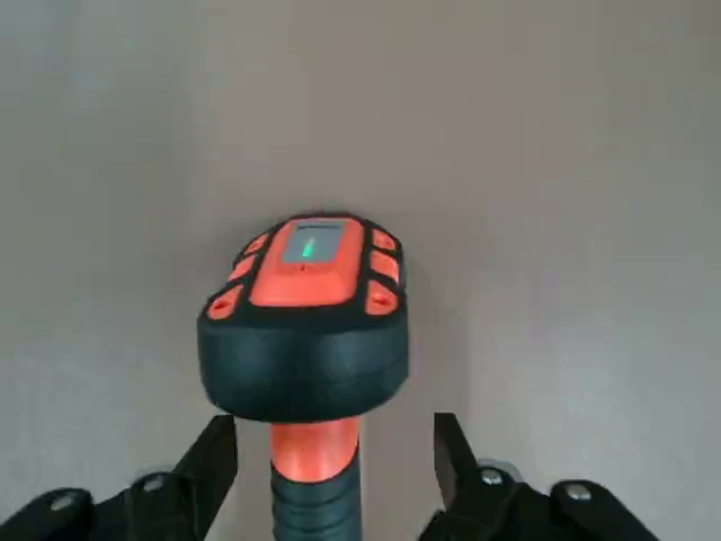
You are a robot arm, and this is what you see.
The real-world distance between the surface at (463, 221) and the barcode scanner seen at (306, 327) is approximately 0.107 m.
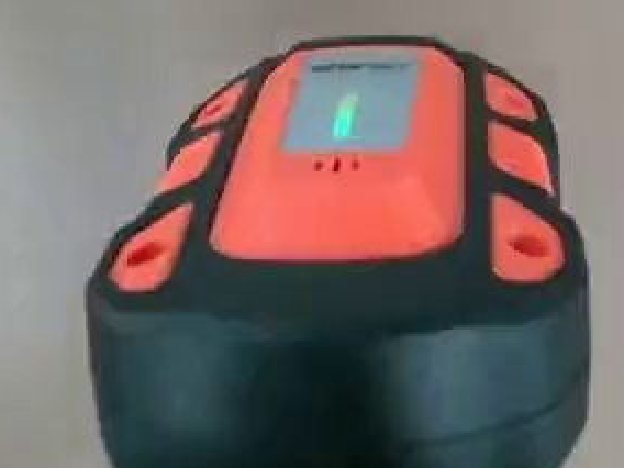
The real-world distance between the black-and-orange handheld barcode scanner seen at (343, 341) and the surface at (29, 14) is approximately 0.360 m.
